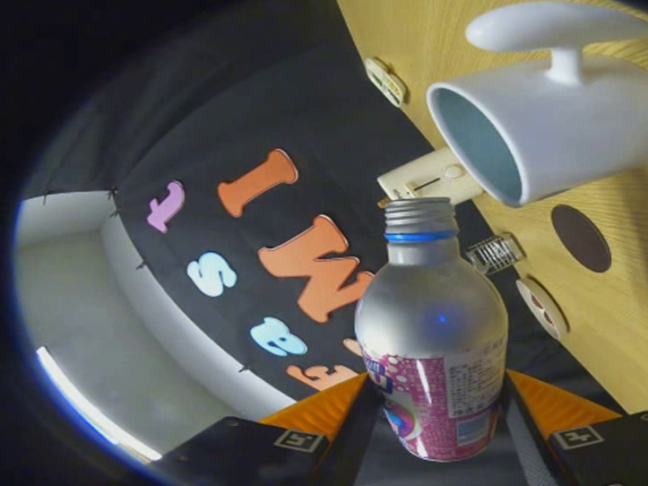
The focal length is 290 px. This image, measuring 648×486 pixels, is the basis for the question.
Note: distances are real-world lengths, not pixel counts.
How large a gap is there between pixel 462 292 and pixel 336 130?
0.825 meters

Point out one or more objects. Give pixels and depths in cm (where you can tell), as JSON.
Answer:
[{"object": "silver bottle", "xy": [431, 324], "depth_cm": 9.1}, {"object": "round disc", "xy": [541, 306]}, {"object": "white cup", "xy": [565, 131], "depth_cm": 6.9}, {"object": "dark round coaster", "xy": [581, 238]}]

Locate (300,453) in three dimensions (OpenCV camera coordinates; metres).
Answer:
(-0.014, 0.066, 0.064)

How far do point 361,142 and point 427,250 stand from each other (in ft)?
2.602

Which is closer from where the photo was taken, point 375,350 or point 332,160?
point 375,350

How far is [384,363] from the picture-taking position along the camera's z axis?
10.1 centimetres

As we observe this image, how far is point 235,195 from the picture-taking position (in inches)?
37.77

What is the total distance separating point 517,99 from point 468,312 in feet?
0.297

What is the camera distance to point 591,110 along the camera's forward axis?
61 millimetres

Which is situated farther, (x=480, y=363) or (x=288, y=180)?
(x=288, y=180)

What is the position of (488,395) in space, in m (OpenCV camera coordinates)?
(0.064, 0.074, 0.093)

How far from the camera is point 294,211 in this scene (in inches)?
37.17

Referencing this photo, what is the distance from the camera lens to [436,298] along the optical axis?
94 millimetres

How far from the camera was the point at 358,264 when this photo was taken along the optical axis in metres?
0.982

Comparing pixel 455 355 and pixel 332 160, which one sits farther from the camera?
pixel 332 160

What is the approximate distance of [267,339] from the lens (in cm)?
121.2

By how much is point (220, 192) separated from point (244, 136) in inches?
8.81

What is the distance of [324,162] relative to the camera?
0.863 metres
